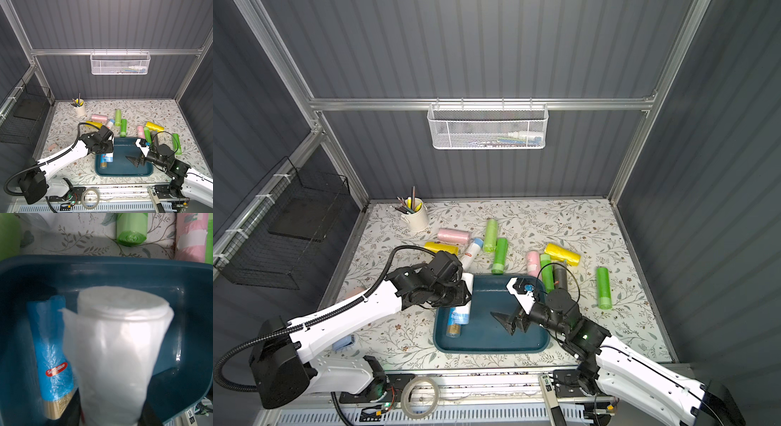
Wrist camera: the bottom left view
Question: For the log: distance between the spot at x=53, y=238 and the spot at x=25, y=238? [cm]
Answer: Around 3.3 cm, point to point.

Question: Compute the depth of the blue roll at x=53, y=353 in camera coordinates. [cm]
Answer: Looks like 13.8 cm.

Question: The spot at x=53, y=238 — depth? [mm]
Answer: Maybe 166 mm.

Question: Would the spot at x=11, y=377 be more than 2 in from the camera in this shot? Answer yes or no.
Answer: yes

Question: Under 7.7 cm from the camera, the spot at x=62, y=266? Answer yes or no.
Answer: no

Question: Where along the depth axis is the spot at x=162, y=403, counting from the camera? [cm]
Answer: I'd estimate 23.3 cm.

